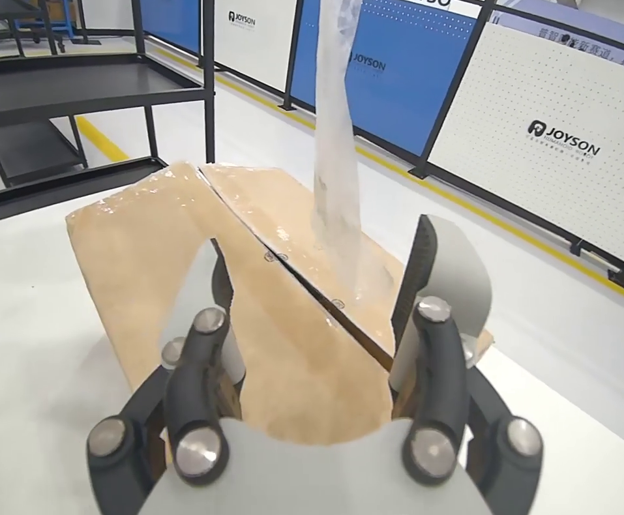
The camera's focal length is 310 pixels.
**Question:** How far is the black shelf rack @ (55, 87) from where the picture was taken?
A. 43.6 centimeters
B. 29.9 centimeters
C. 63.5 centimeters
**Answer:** C

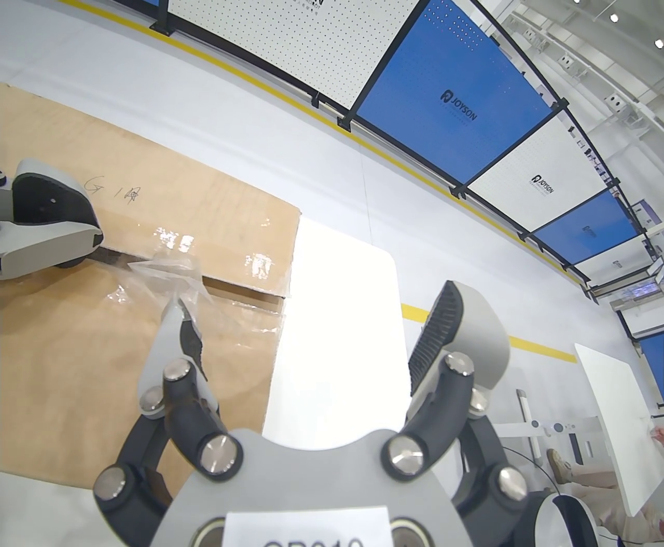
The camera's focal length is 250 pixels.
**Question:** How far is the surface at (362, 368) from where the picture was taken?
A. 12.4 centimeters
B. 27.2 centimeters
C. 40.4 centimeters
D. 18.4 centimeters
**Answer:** C

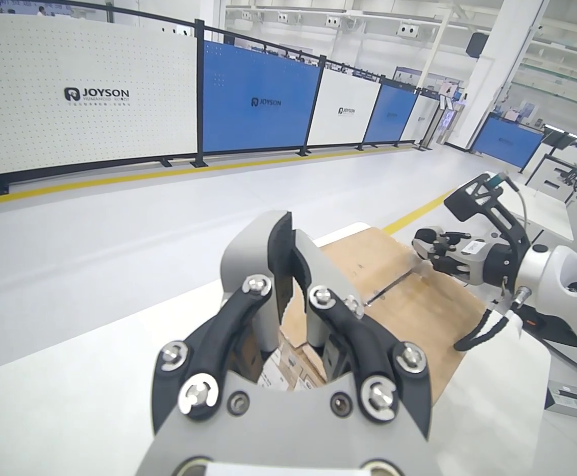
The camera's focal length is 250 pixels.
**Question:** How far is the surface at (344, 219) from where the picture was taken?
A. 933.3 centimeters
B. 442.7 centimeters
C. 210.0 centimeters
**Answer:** C

